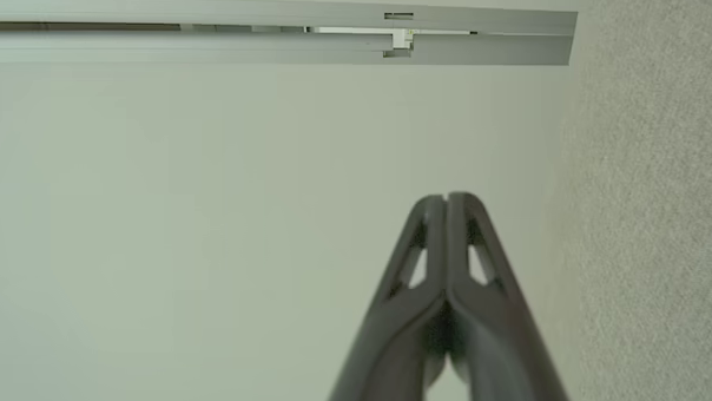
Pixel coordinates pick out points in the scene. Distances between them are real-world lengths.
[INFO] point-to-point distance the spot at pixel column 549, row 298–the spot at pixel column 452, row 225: 15 in
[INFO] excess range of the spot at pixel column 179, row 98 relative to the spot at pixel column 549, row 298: 14 in
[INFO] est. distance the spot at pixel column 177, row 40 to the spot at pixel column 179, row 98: 3 in
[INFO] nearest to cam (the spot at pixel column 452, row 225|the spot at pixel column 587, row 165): the spot at pixel column 452, row 225
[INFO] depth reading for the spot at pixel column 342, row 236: 36 in
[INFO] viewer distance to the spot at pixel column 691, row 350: 9 in
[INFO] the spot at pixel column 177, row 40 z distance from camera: 29 in
